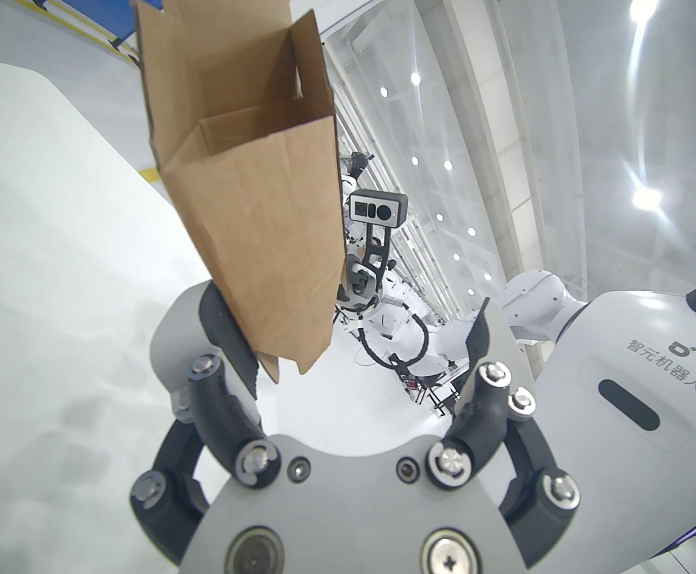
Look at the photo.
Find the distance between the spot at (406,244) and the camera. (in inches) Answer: 258.0in
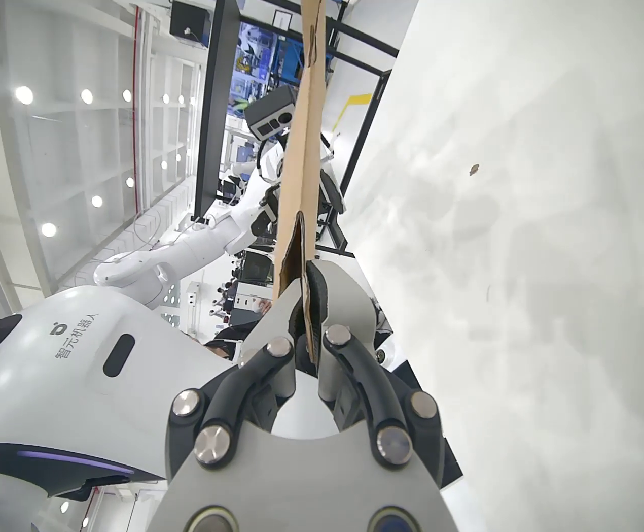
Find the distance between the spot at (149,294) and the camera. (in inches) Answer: 20.0in
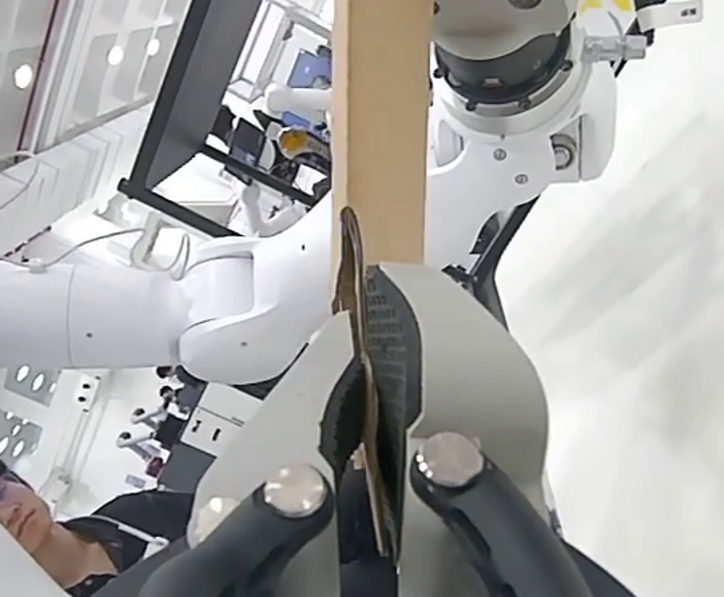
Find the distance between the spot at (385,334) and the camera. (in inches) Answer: 4.3in
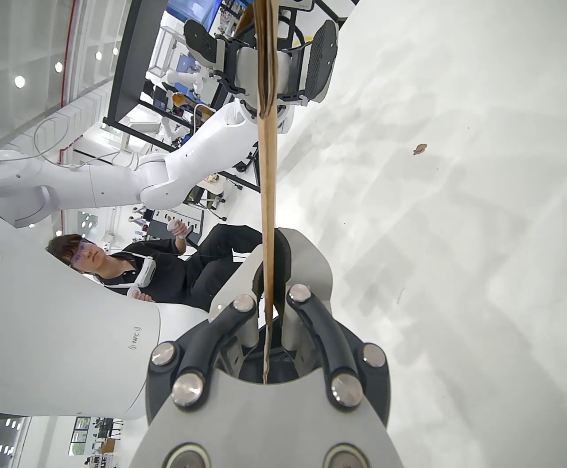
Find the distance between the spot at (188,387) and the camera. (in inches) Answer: 2.2in
